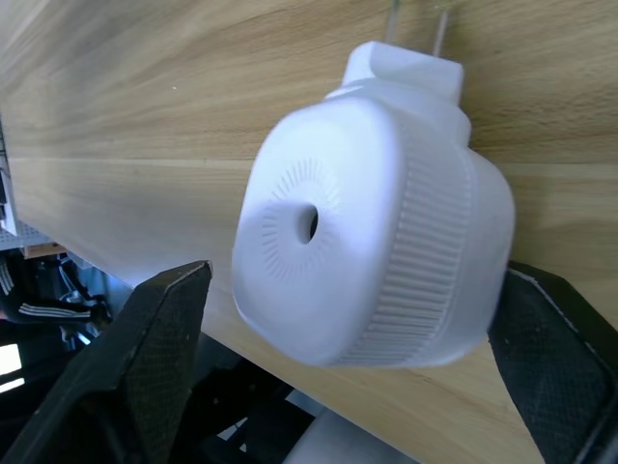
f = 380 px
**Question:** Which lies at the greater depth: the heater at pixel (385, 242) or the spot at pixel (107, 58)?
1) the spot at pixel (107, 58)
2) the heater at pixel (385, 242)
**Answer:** 1)

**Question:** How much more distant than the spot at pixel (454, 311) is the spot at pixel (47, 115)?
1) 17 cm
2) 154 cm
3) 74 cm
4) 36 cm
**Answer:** 4)

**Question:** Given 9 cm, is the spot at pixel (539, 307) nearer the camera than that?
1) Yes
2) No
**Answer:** 1)

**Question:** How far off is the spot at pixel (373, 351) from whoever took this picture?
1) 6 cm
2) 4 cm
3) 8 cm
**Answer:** 3)

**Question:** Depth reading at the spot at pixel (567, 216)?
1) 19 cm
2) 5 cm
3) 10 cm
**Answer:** 3)

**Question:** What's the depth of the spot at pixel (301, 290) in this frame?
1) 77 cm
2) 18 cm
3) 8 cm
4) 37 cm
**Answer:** 3)

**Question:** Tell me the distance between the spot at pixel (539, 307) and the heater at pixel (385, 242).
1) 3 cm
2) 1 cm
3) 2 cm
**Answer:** 1)

